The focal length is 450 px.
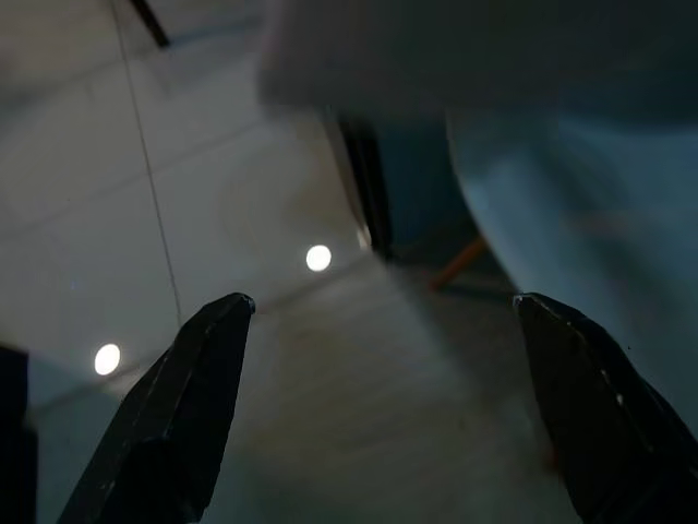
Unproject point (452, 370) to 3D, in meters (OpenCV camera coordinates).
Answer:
(0.170, 0.192, 0.788)

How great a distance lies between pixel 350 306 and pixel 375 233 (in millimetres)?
146

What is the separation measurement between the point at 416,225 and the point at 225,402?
758mm

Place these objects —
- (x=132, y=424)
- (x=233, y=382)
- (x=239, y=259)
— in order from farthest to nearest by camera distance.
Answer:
(x=239, y=259)
(x=233, y=382)
(x=132, y=424)

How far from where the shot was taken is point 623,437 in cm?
7.0

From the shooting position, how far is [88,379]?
0.86 metres

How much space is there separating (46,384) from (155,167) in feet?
1.84

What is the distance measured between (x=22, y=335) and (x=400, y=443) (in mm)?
818

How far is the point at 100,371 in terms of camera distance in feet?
2.84

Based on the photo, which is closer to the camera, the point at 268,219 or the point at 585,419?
the point at 585,419

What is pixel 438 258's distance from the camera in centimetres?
86.4

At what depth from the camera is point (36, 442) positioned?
828mm

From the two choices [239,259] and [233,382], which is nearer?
[233,382]

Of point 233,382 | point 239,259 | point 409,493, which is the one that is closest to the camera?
point 233,382

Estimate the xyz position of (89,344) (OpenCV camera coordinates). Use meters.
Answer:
(-0.538, 0.167, 0.898)

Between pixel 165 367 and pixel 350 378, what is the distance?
0.75 metres

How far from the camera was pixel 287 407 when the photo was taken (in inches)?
31.39

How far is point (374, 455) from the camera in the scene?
0.76 metres

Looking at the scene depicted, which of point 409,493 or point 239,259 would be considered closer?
point 409,493

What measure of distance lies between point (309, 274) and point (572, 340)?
816mm

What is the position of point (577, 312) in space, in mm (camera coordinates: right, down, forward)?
(46, 11, 92)

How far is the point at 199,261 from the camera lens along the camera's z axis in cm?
95.4

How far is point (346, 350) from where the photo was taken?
2.687 feet
